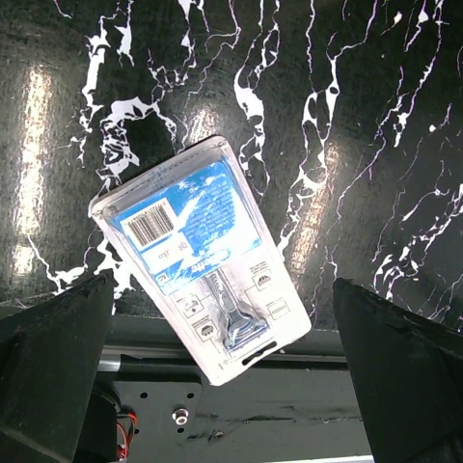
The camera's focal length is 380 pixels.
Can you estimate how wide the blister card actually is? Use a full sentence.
The width of the blister card is 10.3 cm.
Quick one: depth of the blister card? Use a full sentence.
Measured from the camera, the blister card is 25.5 cm away.
